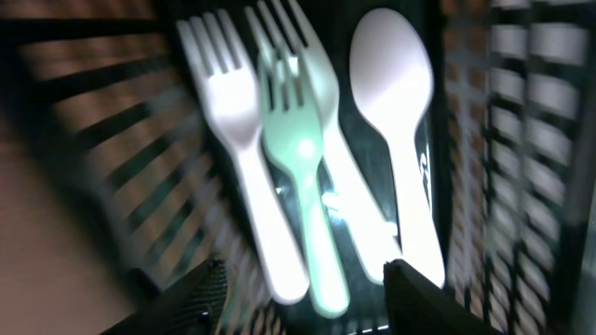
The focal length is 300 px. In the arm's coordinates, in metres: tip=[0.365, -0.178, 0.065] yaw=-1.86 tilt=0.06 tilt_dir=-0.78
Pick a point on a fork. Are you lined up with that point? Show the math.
Fork: pixel (222, 69)
Spot straight below the gripper: (294, 185)
Error right in the picture ≈ -0.032 m
Error up in the picture ≈ 0.056 m
Picture right, in the arm's axes = (cos(yaw), sin(yaw)) = (cos(-1.86), sin(-1.86)) = (-0.285, -0.958)
Picture up, in the arm's axes = (-sin(yaw), cos(yaw)) = (0.958, -0.285)
Move = error right × picture right + error up × picture up = -0.032 × (-0.285, -0.958) + 0.056 × (0.958, -0.285) = (0.063, 0.015) m
Target = tip + move = (0.365, -0.178) + (0.063, 0.015) = (0.428, -0.163) m
Length of the move = √(0.063² + 0.015²) = 0.065 m
Lined up (within 0.02 m)? 0.065 ≥ 0.02, so no
